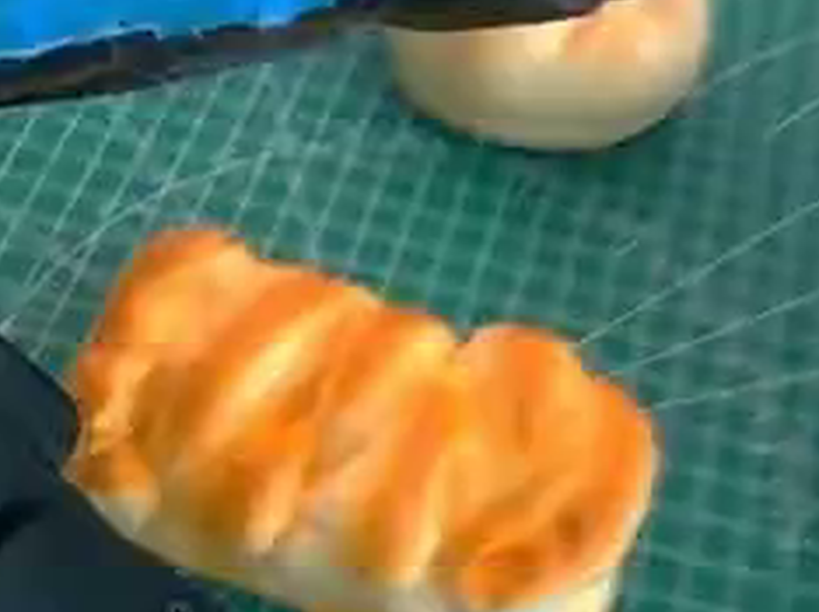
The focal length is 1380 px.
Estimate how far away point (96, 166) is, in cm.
32.1
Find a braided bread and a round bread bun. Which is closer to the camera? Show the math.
Braided bread: pixel (299, 438), depth ≈ 23.8 cm
Round bread bun: pixel (589, 82), depth ≈ 30.3 cm
Comparison: 23.8 < 30.3
Closer: braided bread
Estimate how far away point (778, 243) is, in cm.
31.3
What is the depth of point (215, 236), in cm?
26.9
